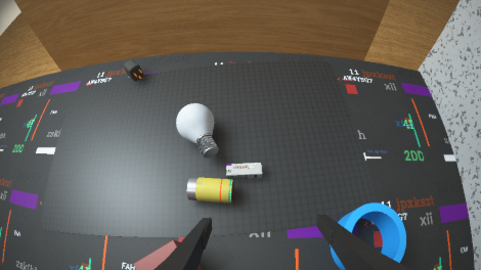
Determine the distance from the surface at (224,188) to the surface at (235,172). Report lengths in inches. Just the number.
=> 1.4
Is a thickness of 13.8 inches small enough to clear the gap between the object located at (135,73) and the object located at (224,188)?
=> no
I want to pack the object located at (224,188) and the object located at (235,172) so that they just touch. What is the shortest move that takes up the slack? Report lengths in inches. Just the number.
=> 0.3
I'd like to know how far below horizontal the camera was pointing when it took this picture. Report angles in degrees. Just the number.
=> 59
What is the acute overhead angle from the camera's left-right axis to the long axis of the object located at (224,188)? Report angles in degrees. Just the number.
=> 4
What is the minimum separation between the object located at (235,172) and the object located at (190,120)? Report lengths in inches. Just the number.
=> 0.8
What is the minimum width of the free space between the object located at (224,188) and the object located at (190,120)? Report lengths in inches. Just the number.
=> 1.2
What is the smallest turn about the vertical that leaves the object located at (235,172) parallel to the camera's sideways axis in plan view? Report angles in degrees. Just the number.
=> 2
